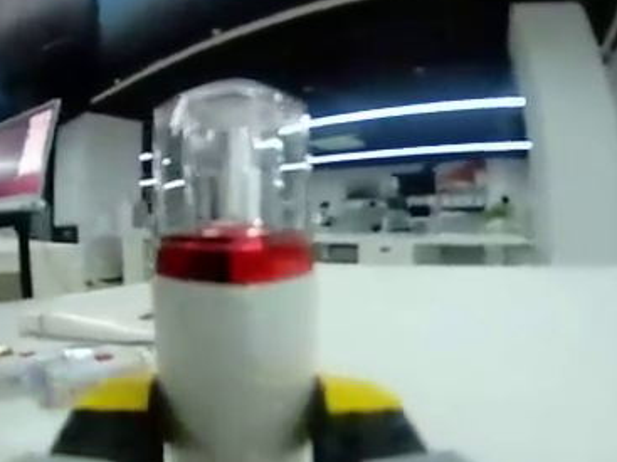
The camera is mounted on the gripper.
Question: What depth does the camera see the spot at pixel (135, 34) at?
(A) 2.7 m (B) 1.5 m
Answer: A

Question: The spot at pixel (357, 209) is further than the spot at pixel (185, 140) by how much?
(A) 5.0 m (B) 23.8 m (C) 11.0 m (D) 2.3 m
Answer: A

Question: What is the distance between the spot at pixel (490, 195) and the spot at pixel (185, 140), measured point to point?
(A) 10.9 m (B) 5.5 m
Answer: B

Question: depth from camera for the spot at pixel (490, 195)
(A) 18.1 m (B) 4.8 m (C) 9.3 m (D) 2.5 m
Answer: B

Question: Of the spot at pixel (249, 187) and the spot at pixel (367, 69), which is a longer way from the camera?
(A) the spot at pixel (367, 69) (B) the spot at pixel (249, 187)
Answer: A

